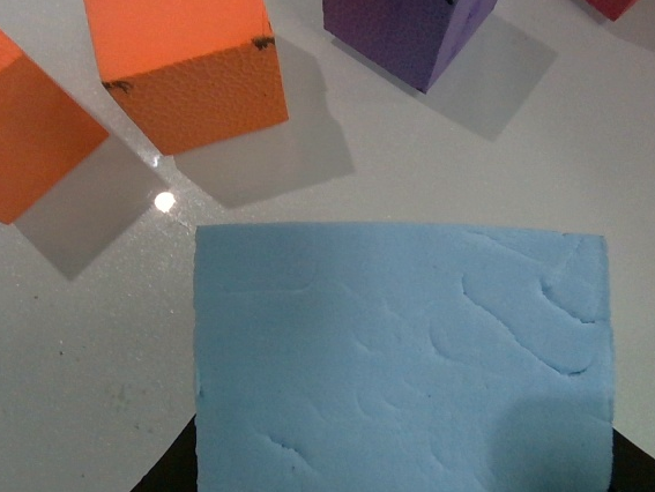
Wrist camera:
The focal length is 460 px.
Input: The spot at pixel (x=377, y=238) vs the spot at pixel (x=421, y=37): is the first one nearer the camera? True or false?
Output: true
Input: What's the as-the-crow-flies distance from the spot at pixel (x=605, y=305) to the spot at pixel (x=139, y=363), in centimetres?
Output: ~17.5 centimetres
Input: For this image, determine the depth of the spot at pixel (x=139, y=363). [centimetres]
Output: ~18.9 centimetres
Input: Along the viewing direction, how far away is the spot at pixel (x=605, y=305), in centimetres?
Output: ~6.5 centimetres
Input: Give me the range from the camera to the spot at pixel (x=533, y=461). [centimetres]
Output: ~6.2 centimetres
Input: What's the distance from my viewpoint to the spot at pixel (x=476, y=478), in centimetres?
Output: ~6.1 centimetres
